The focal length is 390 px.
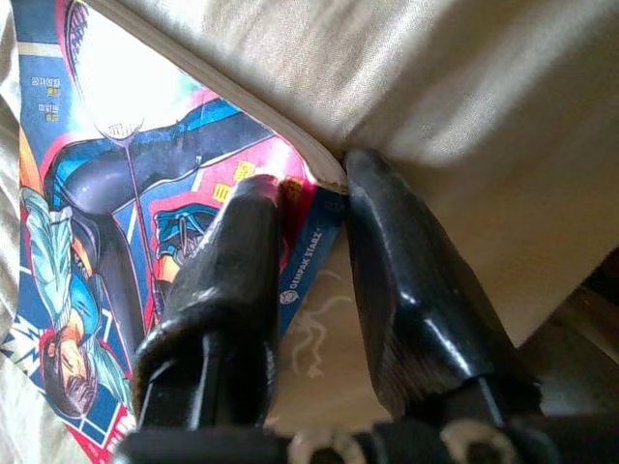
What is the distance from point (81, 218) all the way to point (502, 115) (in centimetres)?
16.7

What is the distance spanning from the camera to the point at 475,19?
0.079 meters

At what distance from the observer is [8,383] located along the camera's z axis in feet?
0.709

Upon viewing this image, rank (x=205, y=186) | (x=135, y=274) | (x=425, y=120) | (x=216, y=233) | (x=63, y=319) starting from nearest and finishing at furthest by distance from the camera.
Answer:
(x=216, y=233) < (x=425, y=120) < (x=205, y=186) < (x=135, y=274) < (x=63, y=319)

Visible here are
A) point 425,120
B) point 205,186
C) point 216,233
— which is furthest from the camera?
point 205,186

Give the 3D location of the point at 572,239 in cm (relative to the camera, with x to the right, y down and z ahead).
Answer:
(6.9, 0.2, 10.0)

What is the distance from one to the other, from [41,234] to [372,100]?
182mm

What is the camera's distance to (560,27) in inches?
2.98

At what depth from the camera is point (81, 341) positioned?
19.8cm

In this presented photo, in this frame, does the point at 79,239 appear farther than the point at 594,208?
Yes

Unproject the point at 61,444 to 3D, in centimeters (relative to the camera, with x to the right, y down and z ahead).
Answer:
(-13.1, 11.4, 20.4)

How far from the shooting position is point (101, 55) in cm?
13.3

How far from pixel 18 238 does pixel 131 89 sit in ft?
0.356

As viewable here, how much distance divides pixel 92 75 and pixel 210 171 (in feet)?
0.216

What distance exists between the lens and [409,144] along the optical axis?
95 mm

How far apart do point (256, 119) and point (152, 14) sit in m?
0.053

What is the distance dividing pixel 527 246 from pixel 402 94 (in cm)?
5.3

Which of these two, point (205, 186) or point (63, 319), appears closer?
point (205, 186)

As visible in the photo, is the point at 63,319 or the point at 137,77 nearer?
the point at 137,77

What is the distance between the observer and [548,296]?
10.9 centimetres

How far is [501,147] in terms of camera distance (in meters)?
0.089

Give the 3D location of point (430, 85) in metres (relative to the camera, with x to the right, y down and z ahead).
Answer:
(0.028, -0.033, 0.088)

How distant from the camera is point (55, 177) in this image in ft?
0.561
